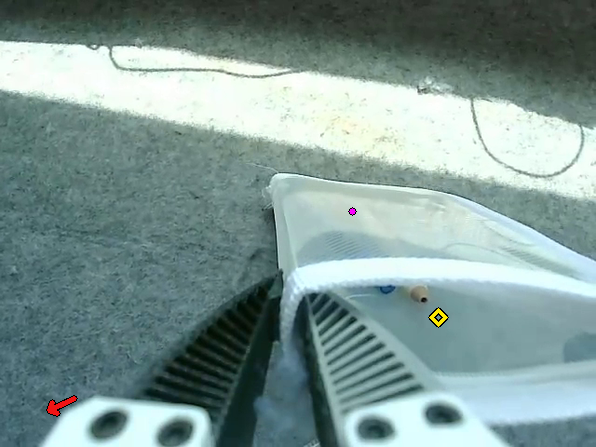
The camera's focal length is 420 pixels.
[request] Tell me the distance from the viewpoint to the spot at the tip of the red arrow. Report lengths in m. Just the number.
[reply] 0.268
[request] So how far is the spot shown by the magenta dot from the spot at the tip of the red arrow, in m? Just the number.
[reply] 0.233
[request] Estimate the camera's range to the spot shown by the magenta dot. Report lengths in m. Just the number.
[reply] 0.285
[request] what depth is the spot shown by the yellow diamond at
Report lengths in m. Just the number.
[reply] 0.264
